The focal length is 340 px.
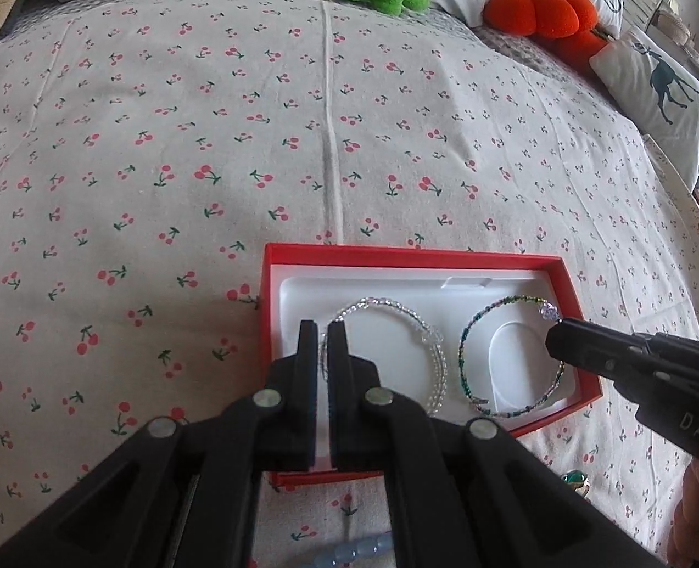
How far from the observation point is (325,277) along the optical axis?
149 mm

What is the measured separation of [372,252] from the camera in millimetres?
146

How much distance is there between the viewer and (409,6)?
0.415m

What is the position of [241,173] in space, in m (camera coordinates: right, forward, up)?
(-0.070, 0.203, 0.071)

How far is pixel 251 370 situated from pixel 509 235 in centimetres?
20.9

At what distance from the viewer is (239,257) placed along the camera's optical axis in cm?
18.3

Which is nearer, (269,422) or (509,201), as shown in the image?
(269,422)

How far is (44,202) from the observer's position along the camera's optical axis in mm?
158

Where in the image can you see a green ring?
(577, 479)

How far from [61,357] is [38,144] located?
0.641 feet

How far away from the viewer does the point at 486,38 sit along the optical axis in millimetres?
547

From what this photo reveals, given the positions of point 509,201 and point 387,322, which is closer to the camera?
point 387,322

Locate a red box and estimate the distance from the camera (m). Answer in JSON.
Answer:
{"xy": [275, 318], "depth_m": 0.132}

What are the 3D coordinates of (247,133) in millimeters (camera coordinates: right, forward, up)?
(-73, 221, 109)

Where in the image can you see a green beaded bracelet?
(470, 387)

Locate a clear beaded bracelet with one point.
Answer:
(437, 369)

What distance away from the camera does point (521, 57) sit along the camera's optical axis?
0.497m

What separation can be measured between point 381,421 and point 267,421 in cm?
2.7

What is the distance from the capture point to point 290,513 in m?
0.132

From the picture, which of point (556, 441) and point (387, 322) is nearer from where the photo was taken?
point (387, 322)

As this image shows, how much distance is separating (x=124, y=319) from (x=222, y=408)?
0.070m
